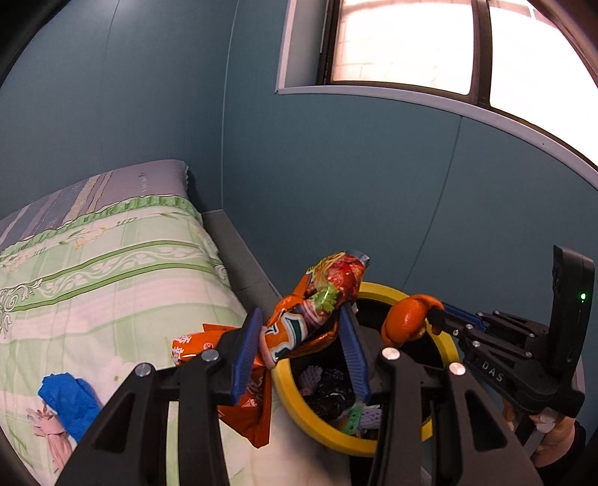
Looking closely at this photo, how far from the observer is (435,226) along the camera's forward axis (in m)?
0.37

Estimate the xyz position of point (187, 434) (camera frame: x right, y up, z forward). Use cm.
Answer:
(-2.9, -4.7, 4.0)

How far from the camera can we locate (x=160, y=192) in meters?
0.75

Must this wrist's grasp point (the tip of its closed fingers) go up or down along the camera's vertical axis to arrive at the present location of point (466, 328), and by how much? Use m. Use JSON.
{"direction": "down", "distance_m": 0.023}

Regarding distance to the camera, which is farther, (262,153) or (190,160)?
(190,160)

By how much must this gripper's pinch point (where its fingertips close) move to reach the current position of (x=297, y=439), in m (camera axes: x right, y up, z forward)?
(-0.001, -0.175, 0.067)

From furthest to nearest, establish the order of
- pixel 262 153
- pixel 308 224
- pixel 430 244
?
1. pixel 262 153
2. pixel 308 224
3. pixel 430 244

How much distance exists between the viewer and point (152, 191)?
0.75 metres

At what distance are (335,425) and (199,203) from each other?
1.64m

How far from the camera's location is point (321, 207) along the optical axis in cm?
65.5

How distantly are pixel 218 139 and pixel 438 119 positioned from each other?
1.46m

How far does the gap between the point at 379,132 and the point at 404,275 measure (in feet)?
1.01

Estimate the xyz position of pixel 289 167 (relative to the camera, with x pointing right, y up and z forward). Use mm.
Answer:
(-30, 297, 749)

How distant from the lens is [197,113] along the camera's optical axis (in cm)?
119.3

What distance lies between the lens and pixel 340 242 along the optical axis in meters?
0.62

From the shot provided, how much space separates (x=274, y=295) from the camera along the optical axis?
1073 millimetres

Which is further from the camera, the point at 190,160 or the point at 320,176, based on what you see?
the point at 190,160

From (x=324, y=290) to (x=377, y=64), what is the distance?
766 mm

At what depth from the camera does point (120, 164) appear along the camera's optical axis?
1082 millimetres

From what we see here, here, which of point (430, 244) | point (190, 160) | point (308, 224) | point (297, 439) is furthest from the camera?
point (190, 160)

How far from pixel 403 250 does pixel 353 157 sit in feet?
0.80

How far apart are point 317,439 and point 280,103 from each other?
2.942 ft

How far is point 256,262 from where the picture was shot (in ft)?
4.11

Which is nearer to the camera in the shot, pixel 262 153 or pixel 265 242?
pixel 262 153

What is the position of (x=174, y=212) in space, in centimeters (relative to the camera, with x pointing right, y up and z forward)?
(-33.7, 11.3, 55.5)

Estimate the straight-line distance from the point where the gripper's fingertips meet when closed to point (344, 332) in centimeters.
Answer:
3.5

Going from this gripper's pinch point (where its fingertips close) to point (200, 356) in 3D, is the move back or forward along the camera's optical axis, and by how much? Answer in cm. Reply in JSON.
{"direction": "back", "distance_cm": 5.6}
